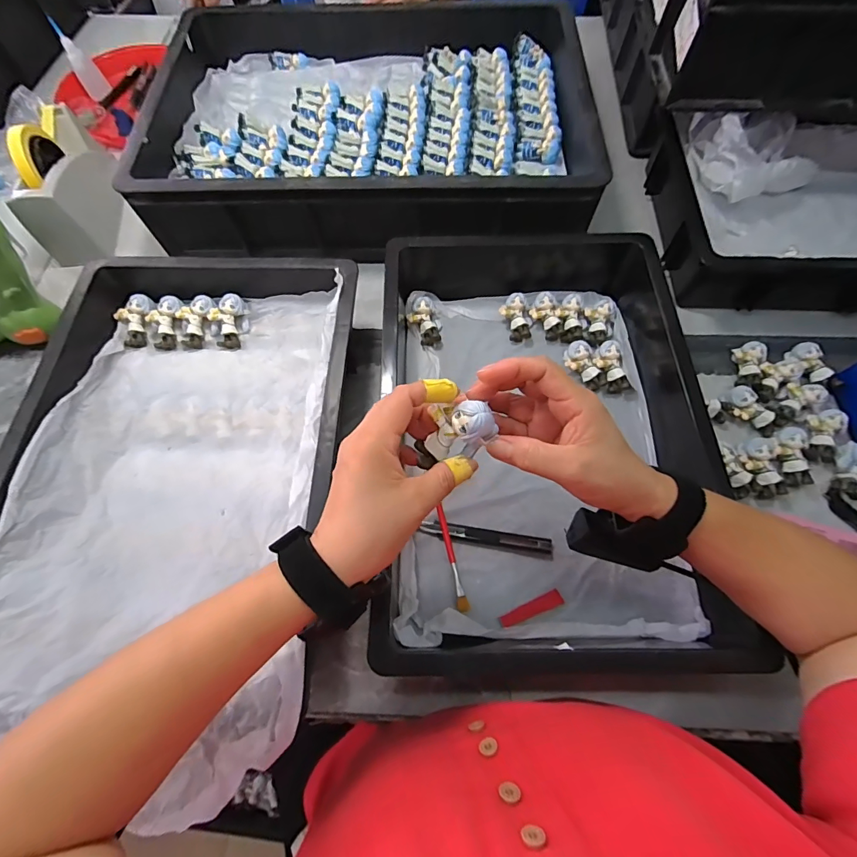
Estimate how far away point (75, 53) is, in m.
0.720
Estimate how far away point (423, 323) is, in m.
0.523
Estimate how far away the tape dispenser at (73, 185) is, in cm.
59.6
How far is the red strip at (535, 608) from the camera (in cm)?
39.9
